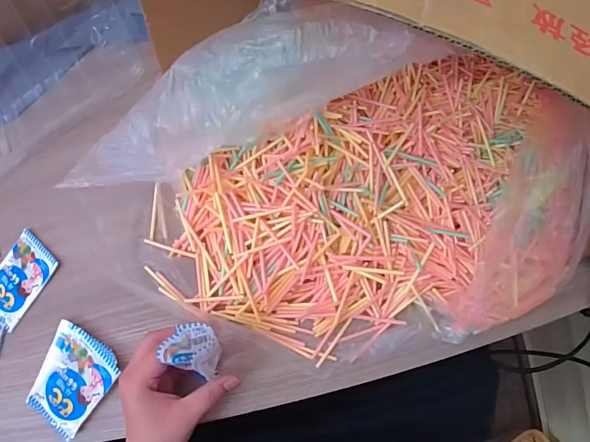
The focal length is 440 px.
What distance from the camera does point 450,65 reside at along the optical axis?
0.481m

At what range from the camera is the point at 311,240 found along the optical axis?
441 mm

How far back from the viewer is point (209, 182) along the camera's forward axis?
0.450m

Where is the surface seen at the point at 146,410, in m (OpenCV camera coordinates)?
(-0.128, 0.159, 0.335)

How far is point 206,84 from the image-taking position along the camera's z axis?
348 mm

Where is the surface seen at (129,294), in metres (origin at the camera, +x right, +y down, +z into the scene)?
(-0.170, 0.072, 0.424)

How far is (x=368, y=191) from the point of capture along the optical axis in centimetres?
44.5

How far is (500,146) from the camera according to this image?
0.465 m

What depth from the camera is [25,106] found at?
0.496 metres

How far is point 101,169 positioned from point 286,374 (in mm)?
265

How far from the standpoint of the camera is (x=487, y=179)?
1.509ft

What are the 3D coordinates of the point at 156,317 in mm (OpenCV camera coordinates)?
(-141, 96, 424)

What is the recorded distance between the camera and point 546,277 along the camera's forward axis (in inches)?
17.34
